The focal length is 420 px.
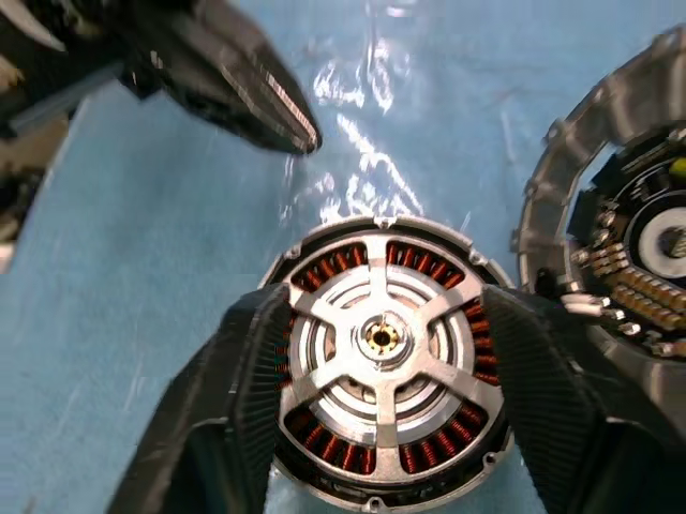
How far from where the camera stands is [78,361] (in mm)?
171

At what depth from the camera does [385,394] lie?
12.7 cm

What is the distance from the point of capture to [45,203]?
0.21m

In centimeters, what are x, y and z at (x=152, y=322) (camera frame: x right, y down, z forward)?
(-7.7, 2.7, 17.6)

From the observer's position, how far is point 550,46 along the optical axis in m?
0.23

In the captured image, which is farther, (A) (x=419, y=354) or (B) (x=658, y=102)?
(A) (x=419, y=354)

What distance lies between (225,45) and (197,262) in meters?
0.10

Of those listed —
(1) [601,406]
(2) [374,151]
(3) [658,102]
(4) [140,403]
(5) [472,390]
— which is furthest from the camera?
(2) [374,151]

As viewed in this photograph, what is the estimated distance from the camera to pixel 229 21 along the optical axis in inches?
4.61

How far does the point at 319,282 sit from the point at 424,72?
0.15 meters

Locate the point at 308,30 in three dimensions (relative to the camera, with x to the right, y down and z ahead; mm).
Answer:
(-17, -136, 249)

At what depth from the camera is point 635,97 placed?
103 mm

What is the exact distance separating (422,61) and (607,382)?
21.1 centimetres

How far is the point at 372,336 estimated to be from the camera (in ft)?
0.44

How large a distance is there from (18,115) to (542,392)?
0.15 metres

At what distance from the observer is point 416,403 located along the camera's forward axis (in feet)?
0.41

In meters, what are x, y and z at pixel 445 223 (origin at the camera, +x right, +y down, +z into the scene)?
(0.048, -0.016, 0.186)

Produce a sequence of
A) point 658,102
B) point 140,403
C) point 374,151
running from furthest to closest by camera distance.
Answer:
point 374,151 → point 140,403 → point 658,102

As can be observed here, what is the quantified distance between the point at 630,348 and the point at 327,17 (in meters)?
0.24

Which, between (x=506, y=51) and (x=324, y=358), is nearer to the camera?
(x=324, y=358)

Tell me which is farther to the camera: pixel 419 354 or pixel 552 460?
pixel 419 354

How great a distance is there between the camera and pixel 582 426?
0.206 feet

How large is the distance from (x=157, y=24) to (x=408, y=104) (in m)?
0.14
